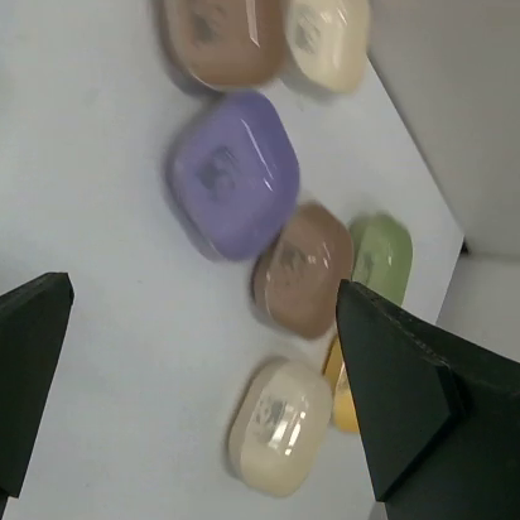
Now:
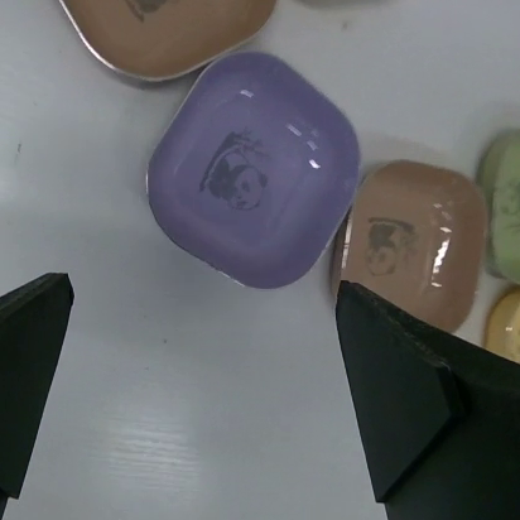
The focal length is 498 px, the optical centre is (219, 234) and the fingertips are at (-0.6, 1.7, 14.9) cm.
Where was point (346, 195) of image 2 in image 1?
[283, 213]
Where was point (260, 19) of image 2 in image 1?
[268, 77]
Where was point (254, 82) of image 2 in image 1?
[249, 117]
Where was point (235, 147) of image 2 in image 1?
[223, 155]
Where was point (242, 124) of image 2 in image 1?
[232, 142]
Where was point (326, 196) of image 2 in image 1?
[270, 211]
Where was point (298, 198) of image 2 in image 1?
[252, 205]
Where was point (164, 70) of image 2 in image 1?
[204, 77]
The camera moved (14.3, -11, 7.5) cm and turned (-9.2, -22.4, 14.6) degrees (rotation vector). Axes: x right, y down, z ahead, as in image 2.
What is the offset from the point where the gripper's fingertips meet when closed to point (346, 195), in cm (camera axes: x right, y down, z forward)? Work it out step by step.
Match in image 1: (283, 213)
Lens distortion: small
With the camera's turn undone = (283, 213) rotated by (9.2, 22.4, -14.6) degrees = (485, 77)
Disparity in x = 485 - 346 = 139 px
Pixels from centre = 485 - 219 = 266 px
Depth = (focal length * move right - pixels from centre * move ahead) / disparity = (498 * 14.3 - 266 * 7.5) / 139 = (7121.4 - 1995) / 139 = 5126.4 / 139 = 36.9 cm
Right of the camera = (x - centre x) * depth / focal length = (346 - 219) * 36.9 / 498 = 9.4 cm
Down from the camera = (y - centre y) * depth / focal length = (195 - 234) * 36.9 / 498 = -2.9 cm
From the fingertips = (right, down, depth) - fingertips = (9.4, -2.9, 36.9) - (-0.6, 1.7, 14.9) = (10.0, -4.6, 22.0) cm
Between the fingers? no
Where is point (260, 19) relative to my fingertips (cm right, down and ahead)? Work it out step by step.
Match in image 1: (268, 77)
Lens distortion: small
With the camera's turn undone = (268, 77) rotated by (9.2, 22.4, -14.6) degrees = (430, -77)
Disparity in x = 430 - 260 = 170 px
Pixels from centre = 430 - 219 = 211 px
Depth = (focal length * move right - pixels from centre * move ahead) / disparity = (498 * 14.3 - 211 * 7.5) / 170 = (7121.4 - 1582.5) / 170 = 5538.9 / 170 = 32.6 cm
Right of the camera = (x - centre x) * depth / focal length = (260 - 219) * 32.6 / 498 = 2.7 cm
Down from the camera = (y - centre y) * depth / focal length = (19 - 234) * 32.6 / 498 = -14.1 cm
From the fingertips = (right, down, depth) - fingertips = (2.7, -14.1, 32.6) - (-0.6, 1.7, 14.9) = (3.3, -15.8, 17.7) cm
Between the fingers? no
